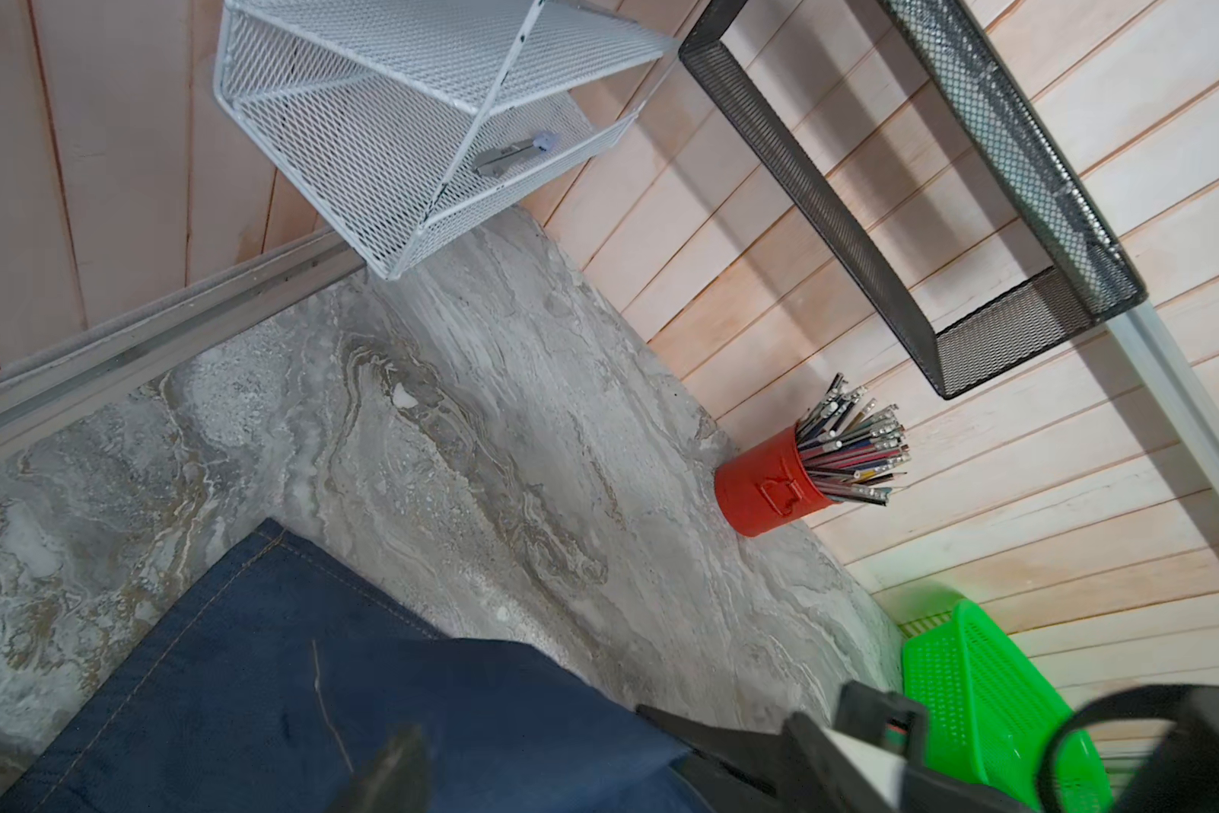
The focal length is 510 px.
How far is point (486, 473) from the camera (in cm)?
43.3
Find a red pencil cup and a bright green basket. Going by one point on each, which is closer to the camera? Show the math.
Red pencil cup: at (766, 492), depth: about 55.5 cm
Bright green basket: at (994, 705), depth: about 74.2 cm
Comparison: 55.5 < 74.2
Closer to the camera: red pencil cup
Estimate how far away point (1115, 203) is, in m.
0.43
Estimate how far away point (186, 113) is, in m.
0.29
